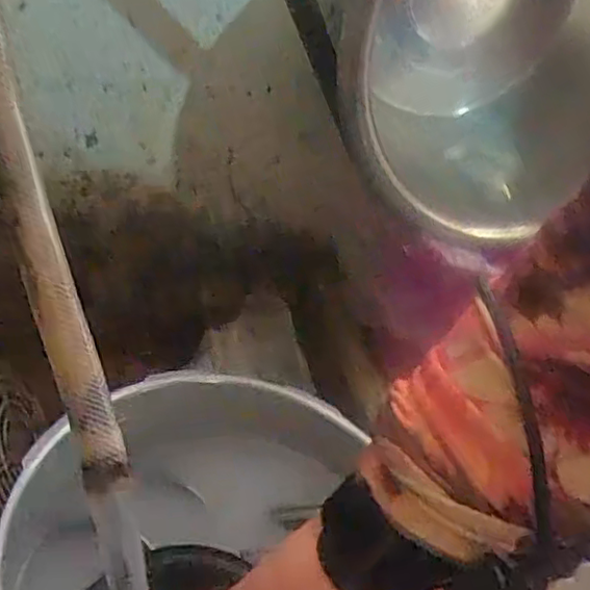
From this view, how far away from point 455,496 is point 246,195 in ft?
2.24

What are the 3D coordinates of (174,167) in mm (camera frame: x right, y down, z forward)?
(-152, -161, 838)

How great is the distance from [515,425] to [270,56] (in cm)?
62.6

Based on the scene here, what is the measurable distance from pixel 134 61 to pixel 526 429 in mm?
625

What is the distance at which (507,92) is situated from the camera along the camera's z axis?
860mm

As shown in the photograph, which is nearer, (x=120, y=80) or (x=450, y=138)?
(x=120, y=80)

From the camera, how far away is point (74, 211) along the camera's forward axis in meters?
0.86

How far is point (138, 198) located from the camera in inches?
33.98

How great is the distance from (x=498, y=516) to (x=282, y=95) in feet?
2.28

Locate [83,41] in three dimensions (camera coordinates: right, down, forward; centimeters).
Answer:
(-22.3, -26.8, 69.5)

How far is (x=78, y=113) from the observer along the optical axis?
0.76m

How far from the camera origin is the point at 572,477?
0.26 m

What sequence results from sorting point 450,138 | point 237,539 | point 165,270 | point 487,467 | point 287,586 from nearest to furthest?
point 487,467 → point 287,586 → point 237,539 → point 450,138 → point 165,270

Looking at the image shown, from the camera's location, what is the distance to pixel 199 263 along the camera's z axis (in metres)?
1.00

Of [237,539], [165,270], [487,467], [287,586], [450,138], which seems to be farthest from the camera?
[165,270]

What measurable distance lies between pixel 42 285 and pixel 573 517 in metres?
0.23

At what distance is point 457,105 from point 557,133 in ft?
0.58

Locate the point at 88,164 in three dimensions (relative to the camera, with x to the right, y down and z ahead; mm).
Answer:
(-248, -157, 803)

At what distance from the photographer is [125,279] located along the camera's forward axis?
1.00m

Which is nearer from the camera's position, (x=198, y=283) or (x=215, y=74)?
(x=215, y=74)

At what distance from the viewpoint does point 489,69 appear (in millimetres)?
856

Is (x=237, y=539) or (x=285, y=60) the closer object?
(x=237, y=539)

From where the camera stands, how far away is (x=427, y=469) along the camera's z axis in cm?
26.8
